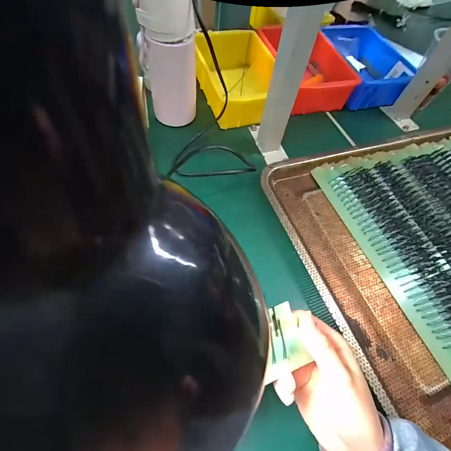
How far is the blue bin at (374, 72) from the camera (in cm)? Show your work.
Endpoints: (321, 30), (415, 72)
Actual span ≈ 21.2 cm
Span in the image = √((415 - 321)² + (72 - 30)²) = 103 px
Focal length ≈ 280 px
Distance = focal length · actual span / span in the image = 280 · 21.2 / 103 = 57.6 cm
